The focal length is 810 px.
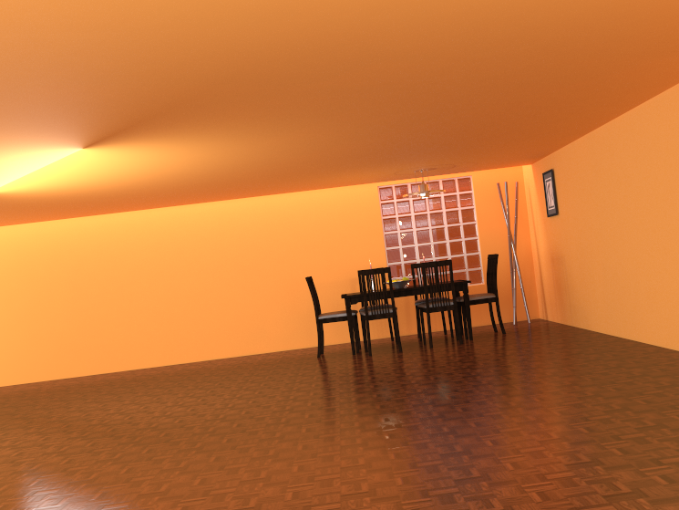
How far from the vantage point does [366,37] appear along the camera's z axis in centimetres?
323

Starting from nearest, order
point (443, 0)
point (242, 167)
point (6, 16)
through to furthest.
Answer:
point (6, 16)
point (443, 0)
point (242, 167)

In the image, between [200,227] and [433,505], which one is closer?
[433,505]

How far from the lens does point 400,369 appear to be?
6220 millimetres

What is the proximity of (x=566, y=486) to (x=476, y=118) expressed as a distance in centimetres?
319

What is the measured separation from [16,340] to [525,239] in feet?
19.1

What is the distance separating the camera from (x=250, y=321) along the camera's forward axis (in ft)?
30.0

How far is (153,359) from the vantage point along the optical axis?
30.0 feet

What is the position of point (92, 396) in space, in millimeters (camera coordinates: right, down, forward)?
(-2135, 1226, 7076)

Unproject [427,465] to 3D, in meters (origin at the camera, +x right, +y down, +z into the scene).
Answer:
(0.35, 0.84, 3.19)

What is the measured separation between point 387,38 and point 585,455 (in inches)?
71.3

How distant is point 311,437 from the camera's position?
160 inches

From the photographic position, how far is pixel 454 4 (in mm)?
2920

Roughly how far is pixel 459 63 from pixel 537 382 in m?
2.05

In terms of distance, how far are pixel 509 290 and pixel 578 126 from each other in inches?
126

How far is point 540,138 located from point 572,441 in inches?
155

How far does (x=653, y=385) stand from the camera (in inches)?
167

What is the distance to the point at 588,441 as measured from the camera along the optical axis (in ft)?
10.6

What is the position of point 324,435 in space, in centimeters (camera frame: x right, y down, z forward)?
(-8, 91, 407)

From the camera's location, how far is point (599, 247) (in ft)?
22.3

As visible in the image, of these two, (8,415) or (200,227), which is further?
(200,227)

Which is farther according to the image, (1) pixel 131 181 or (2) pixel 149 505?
(1) pixel 131 181

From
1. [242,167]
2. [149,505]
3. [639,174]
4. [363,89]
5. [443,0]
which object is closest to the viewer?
[443,0]
